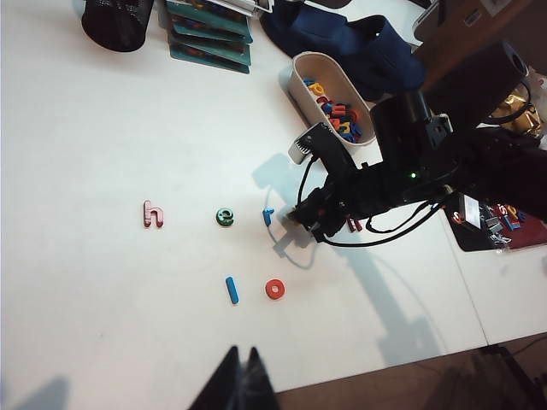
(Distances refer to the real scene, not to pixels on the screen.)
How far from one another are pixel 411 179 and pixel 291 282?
8.08 inches

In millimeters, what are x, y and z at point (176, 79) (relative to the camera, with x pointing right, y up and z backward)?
(-152, 186, -568)

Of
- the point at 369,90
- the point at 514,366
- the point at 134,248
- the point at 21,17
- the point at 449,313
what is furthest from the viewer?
the point at 514,366

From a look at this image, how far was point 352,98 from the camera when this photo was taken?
0.686 metres

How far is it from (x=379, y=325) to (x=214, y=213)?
27.5cm

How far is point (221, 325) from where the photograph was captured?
43.8cm

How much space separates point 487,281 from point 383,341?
0.283m

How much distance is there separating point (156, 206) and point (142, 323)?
0.137 metres

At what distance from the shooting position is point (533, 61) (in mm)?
1011

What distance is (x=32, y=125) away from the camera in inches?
17.34

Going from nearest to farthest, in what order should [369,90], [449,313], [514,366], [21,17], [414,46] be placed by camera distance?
[21,17], [449,313], [369,90], [414,46], [514,366]

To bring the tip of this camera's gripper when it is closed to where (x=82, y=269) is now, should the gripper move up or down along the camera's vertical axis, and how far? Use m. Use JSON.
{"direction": "down", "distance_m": 0.027}

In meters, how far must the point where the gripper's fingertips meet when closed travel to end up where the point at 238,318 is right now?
0.370

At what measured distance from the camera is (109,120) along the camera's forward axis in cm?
48.8

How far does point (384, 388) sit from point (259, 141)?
111.8cm

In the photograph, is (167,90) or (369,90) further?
(369,90)

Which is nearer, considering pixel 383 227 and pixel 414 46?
pixel 383 227

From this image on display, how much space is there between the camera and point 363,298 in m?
0.547

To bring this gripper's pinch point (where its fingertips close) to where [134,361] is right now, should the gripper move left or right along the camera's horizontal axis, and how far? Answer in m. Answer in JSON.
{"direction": "left", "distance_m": 0.134}

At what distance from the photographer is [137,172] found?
47.4 cm

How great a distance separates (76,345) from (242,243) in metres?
0.211

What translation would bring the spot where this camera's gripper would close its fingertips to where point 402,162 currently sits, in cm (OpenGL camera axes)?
(13.5, 8.3, -30.7)

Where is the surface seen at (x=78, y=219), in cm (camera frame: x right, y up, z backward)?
(-21.7, -1.5, -41.8)

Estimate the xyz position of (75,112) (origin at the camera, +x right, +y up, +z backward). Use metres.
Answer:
(-0.248, 0.114, -0.472)

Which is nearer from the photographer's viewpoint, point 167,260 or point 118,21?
point 167,260

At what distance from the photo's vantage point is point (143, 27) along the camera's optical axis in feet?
1.825

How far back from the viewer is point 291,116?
25.48 inches
